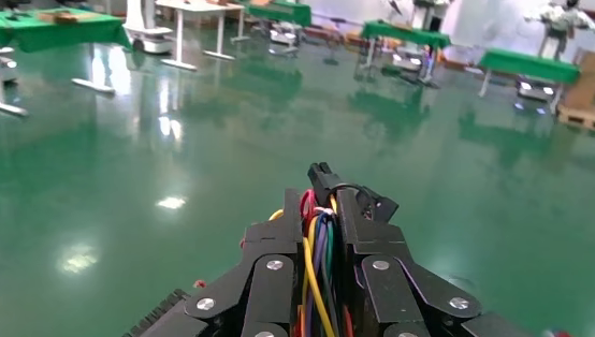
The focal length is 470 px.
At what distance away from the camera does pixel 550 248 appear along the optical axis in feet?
8.59

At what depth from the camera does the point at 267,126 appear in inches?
137.87

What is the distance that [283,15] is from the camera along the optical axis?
20.127ft

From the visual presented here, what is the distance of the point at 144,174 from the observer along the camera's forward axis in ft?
8.49

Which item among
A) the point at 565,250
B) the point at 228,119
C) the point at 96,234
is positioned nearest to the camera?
the point at 96,234

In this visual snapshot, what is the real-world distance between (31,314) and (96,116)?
1892 mm

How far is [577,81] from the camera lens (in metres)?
4.84

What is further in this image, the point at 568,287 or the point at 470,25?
the point at 470,25

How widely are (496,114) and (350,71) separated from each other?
5.373 feet

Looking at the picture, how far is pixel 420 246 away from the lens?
2.49m

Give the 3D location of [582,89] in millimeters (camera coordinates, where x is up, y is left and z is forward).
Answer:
(796, -2896, 4844)

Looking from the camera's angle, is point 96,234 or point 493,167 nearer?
point 96,234

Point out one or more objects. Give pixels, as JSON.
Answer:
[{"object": "wires", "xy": [317, 280]}]

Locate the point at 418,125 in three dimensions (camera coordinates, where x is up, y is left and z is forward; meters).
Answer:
(0.371, -1.045, 4.116)

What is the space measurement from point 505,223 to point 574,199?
77.4cm

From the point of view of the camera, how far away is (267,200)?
2.54 metres

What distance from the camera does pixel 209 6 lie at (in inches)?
199.80

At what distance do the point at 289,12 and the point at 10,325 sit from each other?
530.8cm
